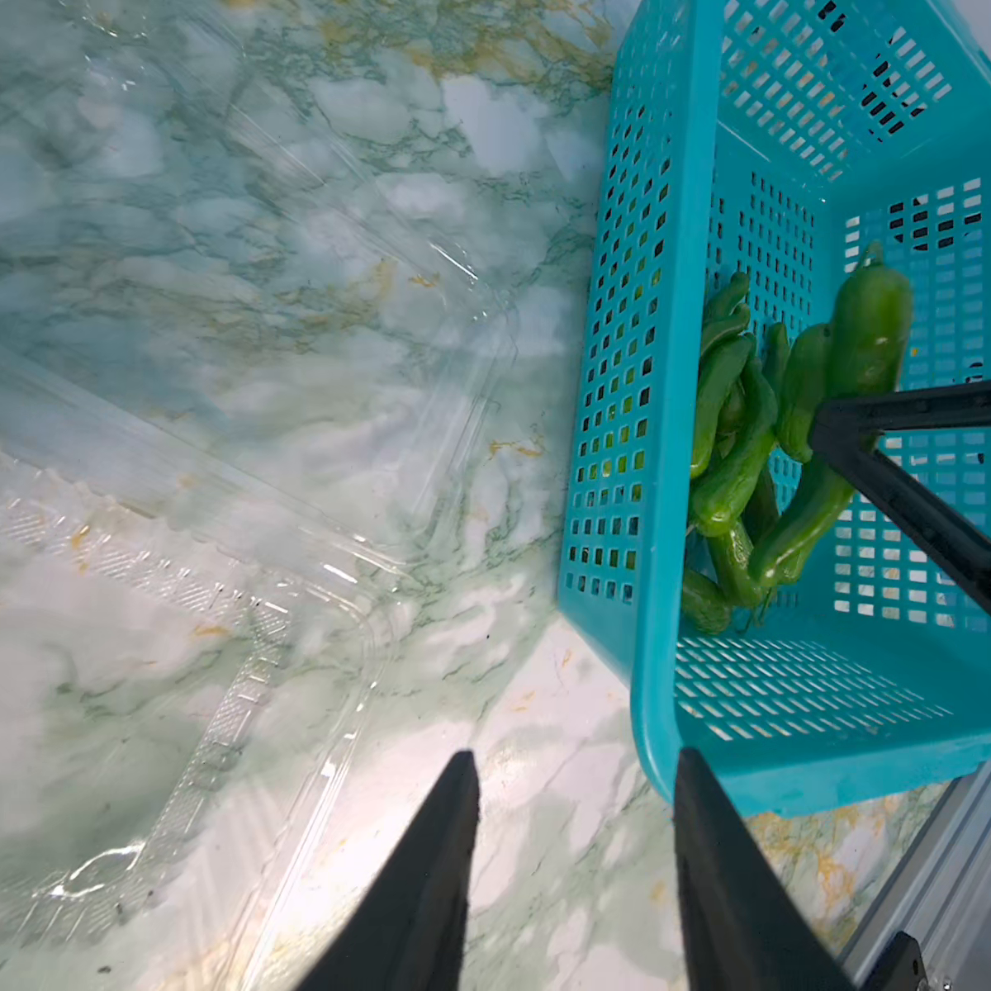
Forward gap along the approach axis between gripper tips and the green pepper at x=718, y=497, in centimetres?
14.8 centimetres
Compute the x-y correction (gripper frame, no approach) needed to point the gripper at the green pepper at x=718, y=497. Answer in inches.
right 2.6 inches / down 1.3 inches
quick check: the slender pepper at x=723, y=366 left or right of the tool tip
right
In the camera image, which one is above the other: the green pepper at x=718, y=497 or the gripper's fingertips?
the green pepper at x=718, y=497
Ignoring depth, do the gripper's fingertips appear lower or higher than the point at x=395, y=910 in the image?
higher
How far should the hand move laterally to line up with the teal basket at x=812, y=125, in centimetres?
right 15.0 centimetres
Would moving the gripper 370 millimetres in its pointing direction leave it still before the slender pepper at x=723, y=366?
no
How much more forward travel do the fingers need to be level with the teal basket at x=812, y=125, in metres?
0.326 metres
